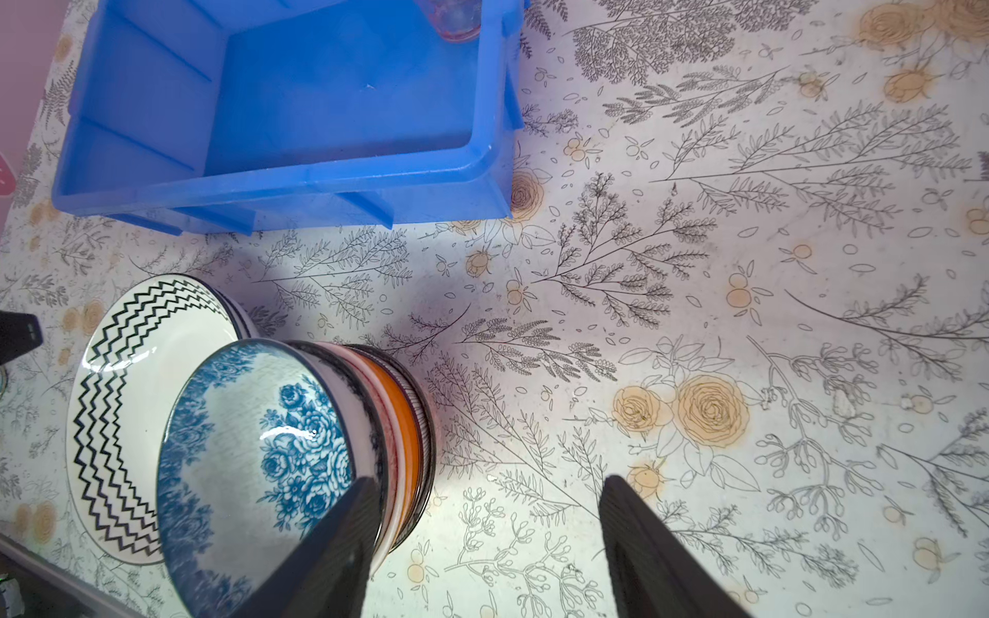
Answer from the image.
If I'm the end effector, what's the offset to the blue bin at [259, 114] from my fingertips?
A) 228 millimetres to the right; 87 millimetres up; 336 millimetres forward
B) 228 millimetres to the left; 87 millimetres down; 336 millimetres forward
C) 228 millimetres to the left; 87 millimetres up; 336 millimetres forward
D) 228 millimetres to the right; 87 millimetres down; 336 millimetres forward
C

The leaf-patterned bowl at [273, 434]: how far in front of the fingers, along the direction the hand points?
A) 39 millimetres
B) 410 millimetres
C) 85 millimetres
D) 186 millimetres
C

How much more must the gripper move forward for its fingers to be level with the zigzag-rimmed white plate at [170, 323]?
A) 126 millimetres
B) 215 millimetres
B

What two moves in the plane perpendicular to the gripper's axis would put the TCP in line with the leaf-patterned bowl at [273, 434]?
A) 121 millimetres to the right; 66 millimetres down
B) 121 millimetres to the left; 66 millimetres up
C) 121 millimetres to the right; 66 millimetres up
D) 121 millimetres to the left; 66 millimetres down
D

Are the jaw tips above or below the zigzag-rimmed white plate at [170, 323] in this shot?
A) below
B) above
A

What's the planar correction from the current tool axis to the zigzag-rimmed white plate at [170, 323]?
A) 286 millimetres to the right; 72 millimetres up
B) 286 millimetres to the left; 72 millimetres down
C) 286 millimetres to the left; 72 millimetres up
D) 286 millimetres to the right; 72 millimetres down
B

